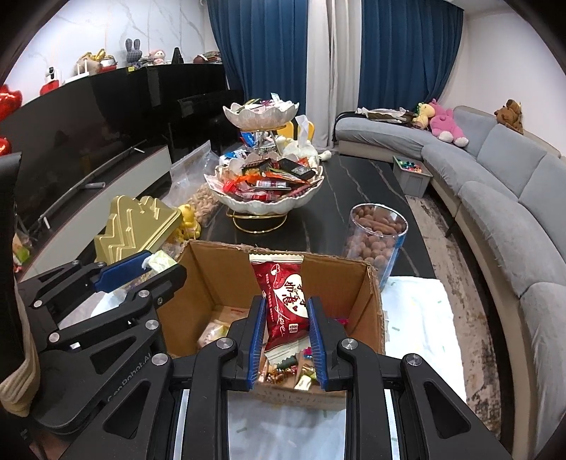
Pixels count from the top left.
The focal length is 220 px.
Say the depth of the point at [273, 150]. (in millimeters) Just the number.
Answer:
824
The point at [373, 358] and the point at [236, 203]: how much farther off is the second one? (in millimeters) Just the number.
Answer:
365
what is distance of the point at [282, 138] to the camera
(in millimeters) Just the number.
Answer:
811
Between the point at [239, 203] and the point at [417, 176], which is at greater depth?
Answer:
point at [417, 176]
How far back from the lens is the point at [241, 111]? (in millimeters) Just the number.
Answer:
430
